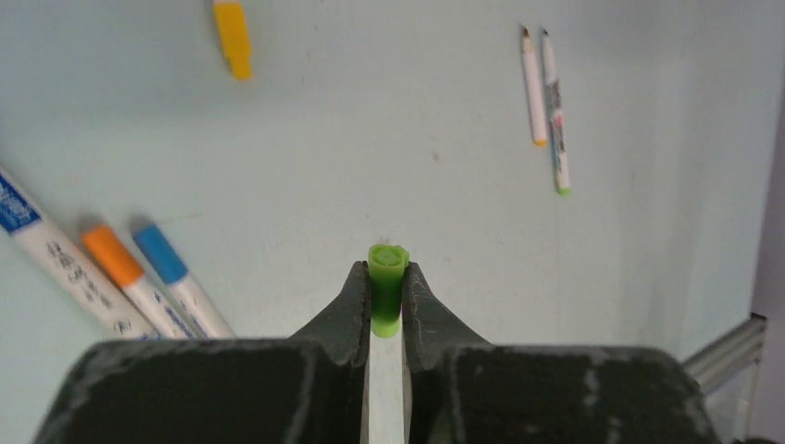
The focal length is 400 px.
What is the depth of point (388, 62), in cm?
24.6
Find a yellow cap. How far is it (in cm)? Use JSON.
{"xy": [241, 41], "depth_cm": 19.5}
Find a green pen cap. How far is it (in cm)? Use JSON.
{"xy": [388, 258], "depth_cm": 12.8}
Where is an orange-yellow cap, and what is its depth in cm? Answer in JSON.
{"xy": [110, 253], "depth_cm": 18.6}
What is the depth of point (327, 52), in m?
0.23
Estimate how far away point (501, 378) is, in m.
0.03
